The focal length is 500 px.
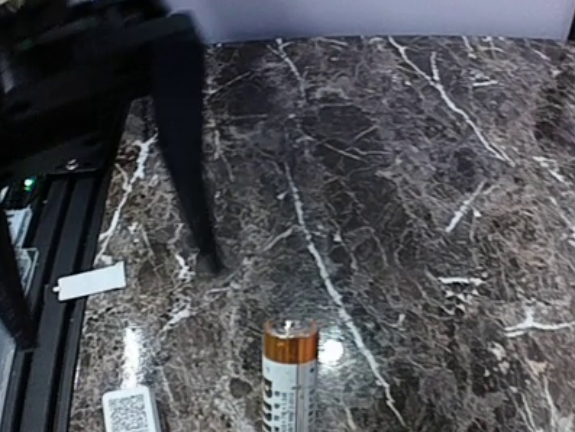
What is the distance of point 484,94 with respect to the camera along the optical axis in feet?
1.915

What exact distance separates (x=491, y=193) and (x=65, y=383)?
424 mm

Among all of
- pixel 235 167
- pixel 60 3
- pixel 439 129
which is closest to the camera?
pixel 60 3

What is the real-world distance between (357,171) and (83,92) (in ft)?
1.192

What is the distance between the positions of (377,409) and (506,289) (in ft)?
0.517

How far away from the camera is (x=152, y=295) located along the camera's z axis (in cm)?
39.8

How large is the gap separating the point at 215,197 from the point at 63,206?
6.14 inches

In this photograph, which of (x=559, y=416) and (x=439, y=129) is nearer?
(x=559, y=416)

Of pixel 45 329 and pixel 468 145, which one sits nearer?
pixel 45 329

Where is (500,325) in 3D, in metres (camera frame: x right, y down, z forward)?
(0.173, 0.090, 0.373)

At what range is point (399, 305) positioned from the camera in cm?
38.9

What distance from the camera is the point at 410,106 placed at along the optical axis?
22.20 inches

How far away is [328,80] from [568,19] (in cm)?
49.8

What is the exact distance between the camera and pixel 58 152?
187 millimetres

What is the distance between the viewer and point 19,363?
1.150 feet

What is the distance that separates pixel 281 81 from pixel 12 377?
445 mm

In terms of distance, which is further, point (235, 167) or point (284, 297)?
point (235, 167)

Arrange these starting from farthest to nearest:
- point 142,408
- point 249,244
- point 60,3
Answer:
point 249,244
point 142,408
point 60,3

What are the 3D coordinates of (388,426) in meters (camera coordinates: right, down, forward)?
(0.071, 0.148, 0.323)

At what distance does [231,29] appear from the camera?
70.9 cm

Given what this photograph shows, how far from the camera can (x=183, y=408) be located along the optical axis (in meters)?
0.334

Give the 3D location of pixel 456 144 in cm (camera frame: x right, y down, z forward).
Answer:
(18.6, -7.8, 51.9)

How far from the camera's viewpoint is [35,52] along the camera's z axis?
0.143 metres
